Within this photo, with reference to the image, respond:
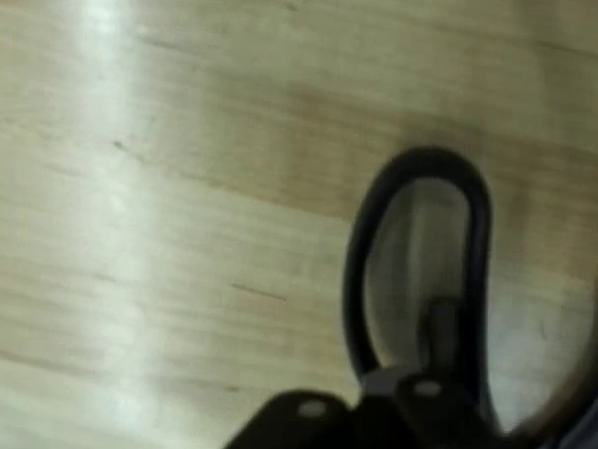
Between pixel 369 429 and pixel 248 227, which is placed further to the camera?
pixel 248 227

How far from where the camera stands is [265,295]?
167 mm

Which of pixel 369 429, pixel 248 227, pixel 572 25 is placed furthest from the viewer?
pixel 248 227

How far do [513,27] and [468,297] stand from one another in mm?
55

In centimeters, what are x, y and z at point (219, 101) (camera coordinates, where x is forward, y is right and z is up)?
(15.7, -1.5, 2.5)

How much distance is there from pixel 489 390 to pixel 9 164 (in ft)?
0.373

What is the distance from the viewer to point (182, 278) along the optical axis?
0.170 meters

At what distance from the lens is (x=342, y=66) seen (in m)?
0.150

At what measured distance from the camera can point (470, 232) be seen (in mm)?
151

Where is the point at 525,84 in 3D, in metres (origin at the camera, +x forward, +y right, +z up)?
(0.144, 0.045, 0.028)

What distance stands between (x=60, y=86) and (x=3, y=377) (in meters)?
0.070

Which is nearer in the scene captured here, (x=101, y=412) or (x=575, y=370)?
(x=575, y=370)

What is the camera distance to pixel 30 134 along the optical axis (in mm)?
167

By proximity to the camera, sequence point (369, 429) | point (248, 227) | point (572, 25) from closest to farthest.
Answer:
point (369, 429) < point (572, 25) < point (248, 227)

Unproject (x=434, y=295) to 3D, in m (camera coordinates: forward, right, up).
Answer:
(0.159, 0.029, -0.015)

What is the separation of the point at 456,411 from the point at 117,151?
9.1cm

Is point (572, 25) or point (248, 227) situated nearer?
point (572, 25)

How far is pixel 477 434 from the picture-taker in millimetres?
100

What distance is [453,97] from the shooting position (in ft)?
0.484

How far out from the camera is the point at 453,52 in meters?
0.145

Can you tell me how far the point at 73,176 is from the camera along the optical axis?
6.60 inches

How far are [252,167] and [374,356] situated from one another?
49mm
